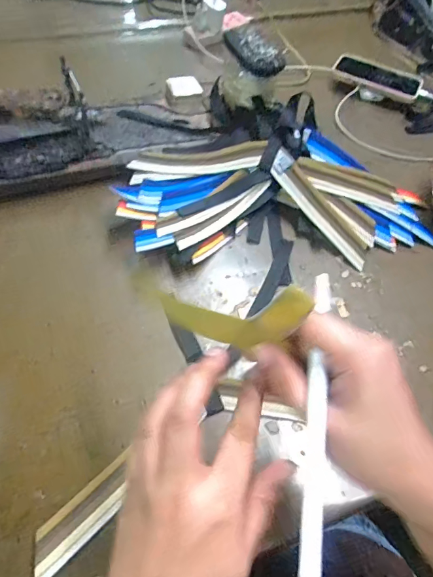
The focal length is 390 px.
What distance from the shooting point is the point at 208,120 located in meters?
0.57

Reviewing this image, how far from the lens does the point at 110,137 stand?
530mm

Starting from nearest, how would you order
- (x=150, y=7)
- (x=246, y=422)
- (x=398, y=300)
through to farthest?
1. (x=246, y=422)
2. (x=398, y=300)
3. (x=150, y=7)

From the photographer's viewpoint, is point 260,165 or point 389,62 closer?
point 260,165

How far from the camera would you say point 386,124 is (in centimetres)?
68.3

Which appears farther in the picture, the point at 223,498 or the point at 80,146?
the point at 80,146

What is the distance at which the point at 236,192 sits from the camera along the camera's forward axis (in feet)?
1.62

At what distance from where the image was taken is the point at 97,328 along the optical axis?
1.322ft

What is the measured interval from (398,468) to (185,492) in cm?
10.6

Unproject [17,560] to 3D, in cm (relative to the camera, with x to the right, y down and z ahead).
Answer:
(-14.7, 20.1, 28.8)

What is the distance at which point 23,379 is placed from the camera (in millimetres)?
366

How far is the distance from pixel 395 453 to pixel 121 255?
34.8 centimetres

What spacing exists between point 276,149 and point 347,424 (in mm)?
380

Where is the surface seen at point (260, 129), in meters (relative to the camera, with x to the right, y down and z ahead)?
(0.056, -0.203, 0.498)

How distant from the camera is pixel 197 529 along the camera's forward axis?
0.607ft

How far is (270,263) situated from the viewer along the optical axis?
466 millimetres

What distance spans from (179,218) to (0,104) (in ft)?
0.86

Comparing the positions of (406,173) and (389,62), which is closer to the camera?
(406,173)

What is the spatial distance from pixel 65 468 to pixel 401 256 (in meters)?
0.44

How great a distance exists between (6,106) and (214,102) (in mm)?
280

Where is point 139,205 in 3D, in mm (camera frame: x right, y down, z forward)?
(-91, -98, 462)

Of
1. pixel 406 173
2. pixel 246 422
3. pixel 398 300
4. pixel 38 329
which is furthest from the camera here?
pixel 406 173

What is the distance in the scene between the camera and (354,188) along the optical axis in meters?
0.50
